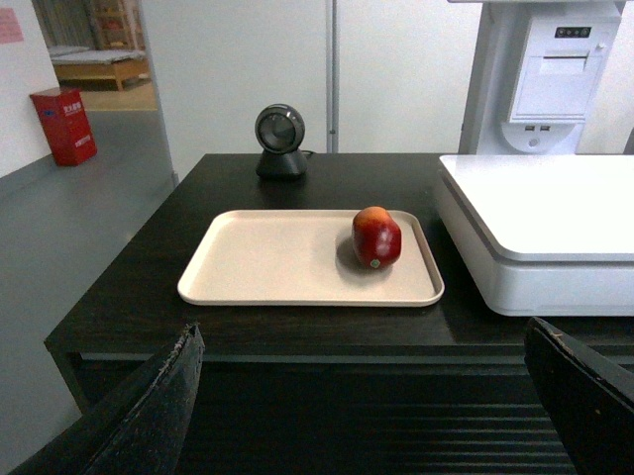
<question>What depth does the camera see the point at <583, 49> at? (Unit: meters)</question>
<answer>The point at <583, 49> sits about 0.56 m away.</answer>
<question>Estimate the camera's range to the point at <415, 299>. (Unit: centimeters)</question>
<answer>Around 43 cm.</answer>
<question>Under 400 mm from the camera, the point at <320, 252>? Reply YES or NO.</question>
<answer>NO</answer>
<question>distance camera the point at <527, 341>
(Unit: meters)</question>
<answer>Its depth is about 0.10 m.</answer>
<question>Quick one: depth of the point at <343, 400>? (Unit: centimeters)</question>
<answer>The point at <343, 400> sits about 42 cm away.</answer>
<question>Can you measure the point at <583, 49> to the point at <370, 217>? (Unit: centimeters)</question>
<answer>40 cm or so.</answer>
